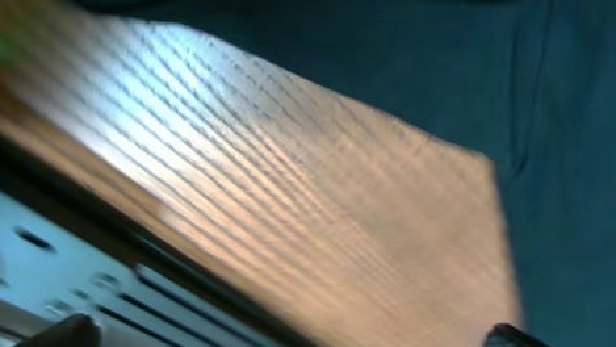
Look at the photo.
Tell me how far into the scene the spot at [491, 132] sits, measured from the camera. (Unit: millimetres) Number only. 172
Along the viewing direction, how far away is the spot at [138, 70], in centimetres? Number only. 15.1
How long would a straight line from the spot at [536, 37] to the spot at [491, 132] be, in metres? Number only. 0.039
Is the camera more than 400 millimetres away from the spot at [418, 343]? no
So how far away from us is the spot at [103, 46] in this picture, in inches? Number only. 5.7
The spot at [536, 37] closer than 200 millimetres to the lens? yes
